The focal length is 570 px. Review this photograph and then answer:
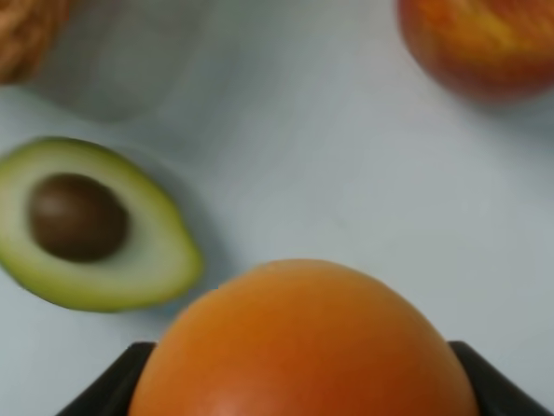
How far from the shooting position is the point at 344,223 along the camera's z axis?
10.72 inches

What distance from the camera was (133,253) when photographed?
246 millimetres

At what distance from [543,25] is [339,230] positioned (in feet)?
0.407

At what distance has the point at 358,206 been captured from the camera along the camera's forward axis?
271 mm

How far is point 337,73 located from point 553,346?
16.9 cm

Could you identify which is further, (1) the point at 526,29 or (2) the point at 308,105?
(2) the point at 308,105

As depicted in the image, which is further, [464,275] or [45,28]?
[464,275]

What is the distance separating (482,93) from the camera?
0.219 meters

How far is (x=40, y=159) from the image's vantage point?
236 millimetres

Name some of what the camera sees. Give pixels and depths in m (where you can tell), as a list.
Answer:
- apple (492, 38): 0.195 m
- orange (301, 355)

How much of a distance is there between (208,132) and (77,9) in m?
0.078

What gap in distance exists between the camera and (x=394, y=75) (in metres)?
0.263

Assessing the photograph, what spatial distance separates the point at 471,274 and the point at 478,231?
0.021 meters

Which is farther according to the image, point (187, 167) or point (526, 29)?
point (187, 167)

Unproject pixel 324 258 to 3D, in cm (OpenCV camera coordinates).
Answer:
(2.3, 2.5, 27.4)

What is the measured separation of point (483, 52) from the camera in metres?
0.199

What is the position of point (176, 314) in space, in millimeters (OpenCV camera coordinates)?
(-49, 52, 278)

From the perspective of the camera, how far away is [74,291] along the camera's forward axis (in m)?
0.242
